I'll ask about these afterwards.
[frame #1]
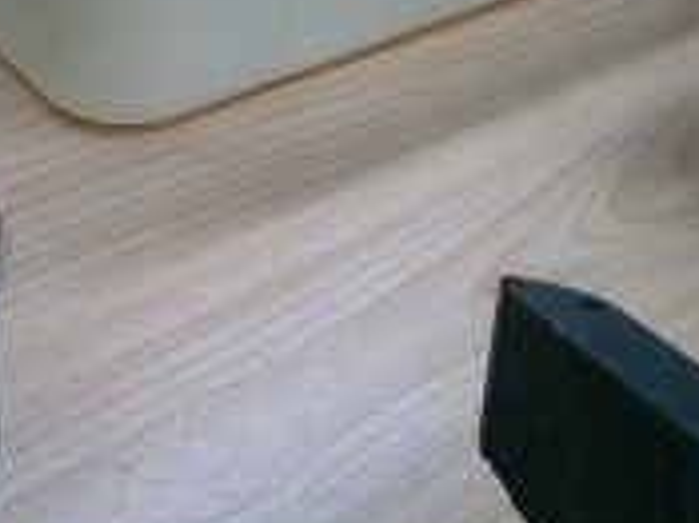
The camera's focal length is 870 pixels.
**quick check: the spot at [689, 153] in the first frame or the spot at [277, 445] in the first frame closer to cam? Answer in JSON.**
{"value": "spot at [277, 445] in the first frame"}

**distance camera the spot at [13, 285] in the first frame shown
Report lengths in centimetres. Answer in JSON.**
{"value_cm": 16.8}

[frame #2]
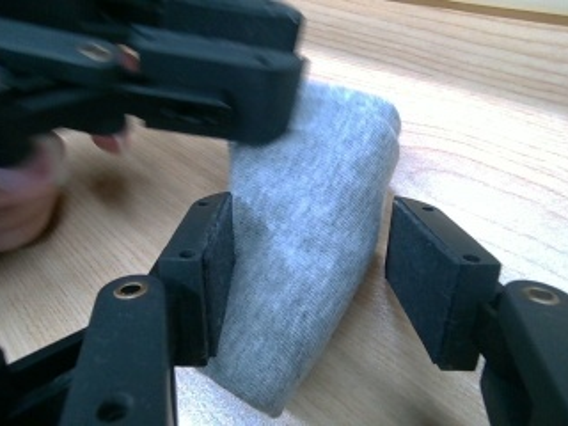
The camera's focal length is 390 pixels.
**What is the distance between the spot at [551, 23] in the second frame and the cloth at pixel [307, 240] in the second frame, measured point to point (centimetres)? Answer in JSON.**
{"value_cm": 13.5}

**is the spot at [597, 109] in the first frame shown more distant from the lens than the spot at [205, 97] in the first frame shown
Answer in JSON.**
{"value": true}

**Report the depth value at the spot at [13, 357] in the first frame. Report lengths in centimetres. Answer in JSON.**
{"value_cm": 15.5}

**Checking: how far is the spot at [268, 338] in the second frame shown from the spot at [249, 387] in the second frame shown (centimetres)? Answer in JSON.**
{"value_cm": 1.2}

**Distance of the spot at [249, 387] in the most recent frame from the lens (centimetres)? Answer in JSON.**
{"value_cm": 8.2}

